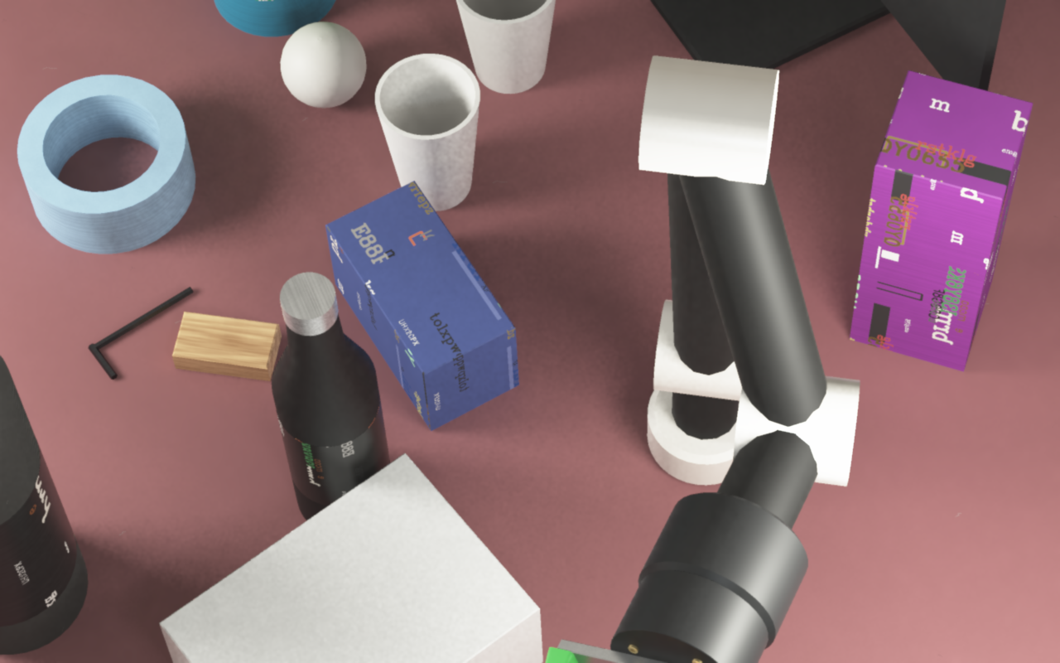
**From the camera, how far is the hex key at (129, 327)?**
1.69m

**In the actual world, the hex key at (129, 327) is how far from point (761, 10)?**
0.48m

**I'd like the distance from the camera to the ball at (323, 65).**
1.73m

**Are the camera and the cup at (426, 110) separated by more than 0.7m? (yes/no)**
Yes

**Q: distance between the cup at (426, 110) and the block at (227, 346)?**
0.20m

